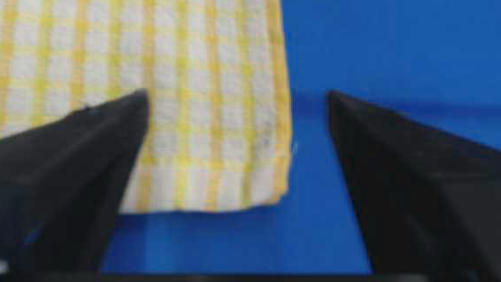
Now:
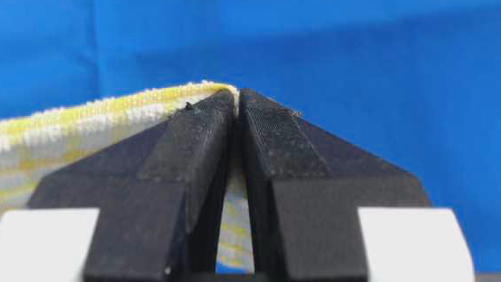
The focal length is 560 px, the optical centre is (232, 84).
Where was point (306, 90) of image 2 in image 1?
out of view
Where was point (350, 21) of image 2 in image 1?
out of view
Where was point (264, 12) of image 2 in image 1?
out of view
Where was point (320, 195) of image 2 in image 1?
on the gripper
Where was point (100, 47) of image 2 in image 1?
out of view
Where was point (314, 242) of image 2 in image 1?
on the gripper
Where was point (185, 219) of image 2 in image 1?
on the gripper
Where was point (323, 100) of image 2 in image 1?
out of view
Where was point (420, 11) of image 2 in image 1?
out of view
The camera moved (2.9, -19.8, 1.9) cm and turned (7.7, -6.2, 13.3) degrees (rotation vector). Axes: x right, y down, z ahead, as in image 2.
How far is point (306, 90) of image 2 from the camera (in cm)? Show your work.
In image 1: out of view, so can't triangulate
Depth by eye ≈ 32.9 cm
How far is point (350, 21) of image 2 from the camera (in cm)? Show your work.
In image 1: out of view, so can't triangulate
Depth by eye ≈ 35.2 cm
